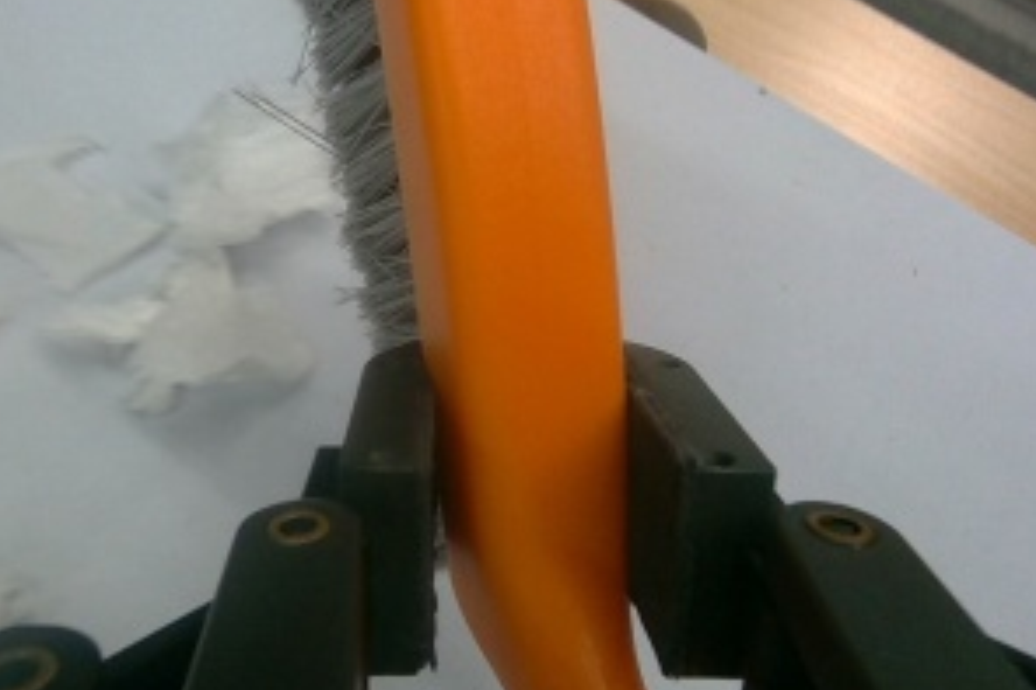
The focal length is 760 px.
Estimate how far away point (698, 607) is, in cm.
7.7
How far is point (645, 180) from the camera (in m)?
0.25
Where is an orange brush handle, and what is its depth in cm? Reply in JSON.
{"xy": [519, 274], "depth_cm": 8.5}
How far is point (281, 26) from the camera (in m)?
0.26
